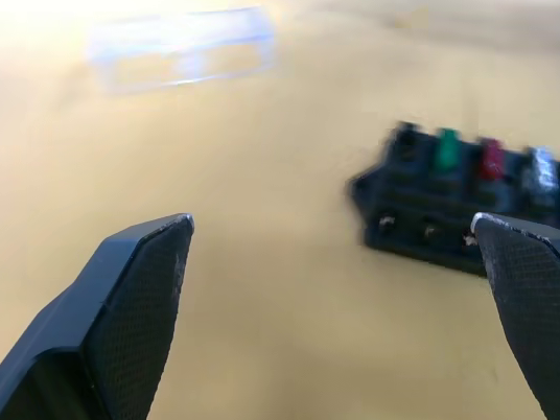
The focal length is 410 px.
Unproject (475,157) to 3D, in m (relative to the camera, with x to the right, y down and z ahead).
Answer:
(0.083, -0.022, 0.168)

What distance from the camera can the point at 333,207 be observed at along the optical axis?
186 millimetres

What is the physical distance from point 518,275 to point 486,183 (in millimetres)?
88

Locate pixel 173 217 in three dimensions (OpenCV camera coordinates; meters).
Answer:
(-0.024, 0.002, 0.095)

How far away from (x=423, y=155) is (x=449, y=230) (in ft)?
0.109

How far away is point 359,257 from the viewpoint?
172 mm

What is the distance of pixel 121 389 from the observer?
6.6 cm

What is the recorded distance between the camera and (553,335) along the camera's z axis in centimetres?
7.1

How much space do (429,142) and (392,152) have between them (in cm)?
1.8

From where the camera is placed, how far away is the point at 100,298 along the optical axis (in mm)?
64

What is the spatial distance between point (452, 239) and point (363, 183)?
4.4 cm

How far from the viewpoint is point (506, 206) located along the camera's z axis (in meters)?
0.156

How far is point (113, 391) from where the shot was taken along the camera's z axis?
6.4 cm

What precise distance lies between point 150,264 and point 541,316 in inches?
2.88

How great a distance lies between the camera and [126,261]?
70mm

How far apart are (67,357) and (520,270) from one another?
8.2cm

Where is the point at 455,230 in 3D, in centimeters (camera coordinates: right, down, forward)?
(6.9, 0.8, 15.9)

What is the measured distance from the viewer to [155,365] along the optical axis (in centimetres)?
7.9
